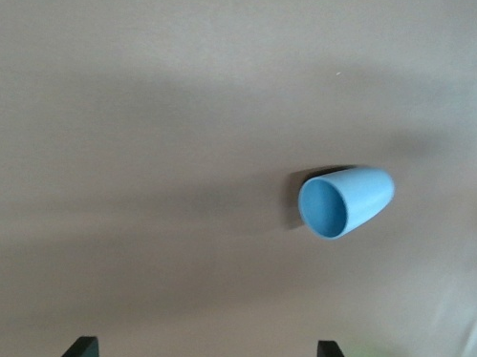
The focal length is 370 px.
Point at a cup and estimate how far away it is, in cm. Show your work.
Pixel: (331, 198)
Edges: (300, 214), (394, 190)
Apparent span = sqrt((394 - 300)**2 + (214 - 190)**2) = 97 px
True span ~ 12.2 cm
Depth = focal length * true span / apparent span = 370 * 12.2 / 97 = 46.5 cm
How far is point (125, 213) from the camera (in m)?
0.365
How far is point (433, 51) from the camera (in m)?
0.498
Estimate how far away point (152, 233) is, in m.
0.389
